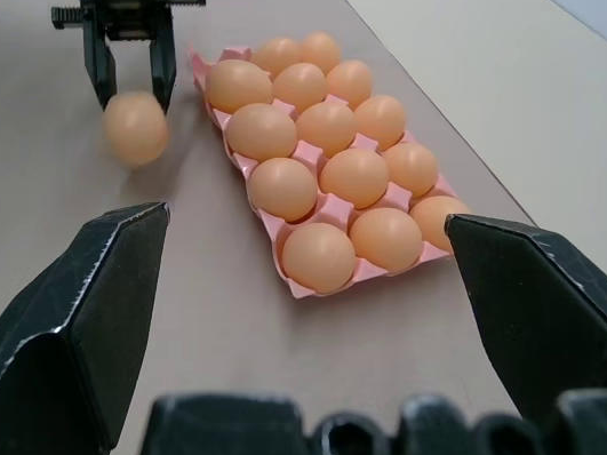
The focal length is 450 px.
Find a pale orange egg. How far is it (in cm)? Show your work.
Position in the image: (136, 126)
Edge pixels: (122, 93), (149, 160)
Apparent span = sqrt((149 - 122)^2 + (160 - 93)^2) = 72 px
Actual span ≈ 4.3 cm
Depth = focal length * actual span / apparent span = 450 * 4.3 / 72 = 26.9 cm
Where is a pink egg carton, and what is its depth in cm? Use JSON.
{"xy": [332, 210], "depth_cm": 26.7}
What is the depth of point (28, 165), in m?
0.29
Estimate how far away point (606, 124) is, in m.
0.46
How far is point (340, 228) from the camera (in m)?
0.27
